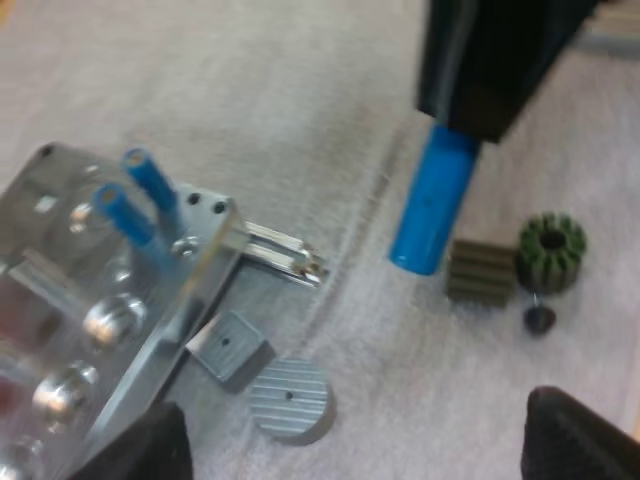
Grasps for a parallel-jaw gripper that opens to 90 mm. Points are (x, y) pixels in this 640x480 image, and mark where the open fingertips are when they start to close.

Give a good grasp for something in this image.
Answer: [[101, 216], [159, 226]]

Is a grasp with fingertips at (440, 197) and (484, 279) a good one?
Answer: No

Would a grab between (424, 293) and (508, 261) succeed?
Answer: No

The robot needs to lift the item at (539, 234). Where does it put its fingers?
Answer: [[498, 230], [526, 334]]

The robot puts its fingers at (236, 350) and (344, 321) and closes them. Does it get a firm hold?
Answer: No

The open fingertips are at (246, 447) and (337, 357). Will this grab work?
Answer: Yes

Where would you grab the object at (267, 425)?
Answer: [[256, 447], [336, 366]]

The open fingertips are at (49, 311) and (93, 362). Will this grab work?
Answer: No

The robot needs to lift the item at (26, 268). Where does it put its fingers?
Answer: [[16, 319], [77, 243]]

